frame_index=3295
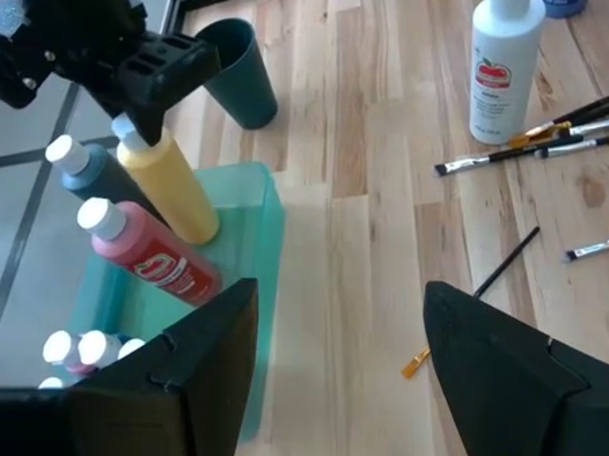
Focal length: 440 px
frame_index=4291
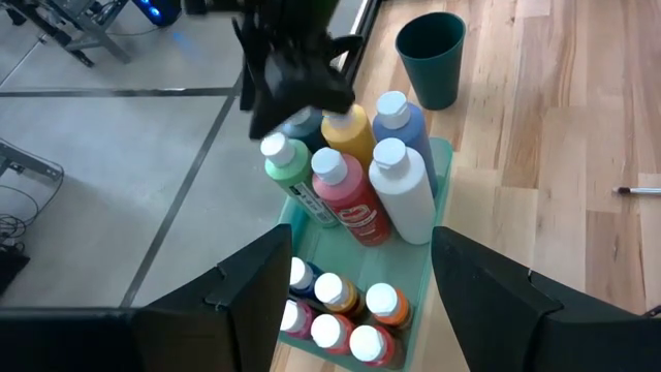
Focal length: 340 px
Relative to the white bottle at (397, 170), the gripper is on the left.
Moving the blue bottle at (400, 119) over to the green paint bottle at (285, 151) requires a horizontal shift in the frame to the left.
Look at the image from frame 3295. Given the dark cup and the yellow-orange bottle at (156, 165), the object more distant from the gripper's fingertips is the dark cup.
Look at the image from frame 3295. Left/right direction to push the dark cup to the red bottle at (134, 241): left.
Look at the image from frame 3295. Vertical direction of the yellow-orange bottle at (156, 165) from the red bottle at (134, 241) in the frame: up
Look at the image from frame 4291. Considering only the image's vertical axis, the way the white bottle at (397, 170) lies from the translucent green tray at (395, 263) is up.
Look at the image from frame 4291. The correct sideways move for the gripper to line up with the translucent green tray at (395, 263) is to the right.
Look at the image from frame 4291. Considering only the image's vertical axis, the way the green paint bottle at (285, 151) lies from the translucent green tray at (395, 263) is up.
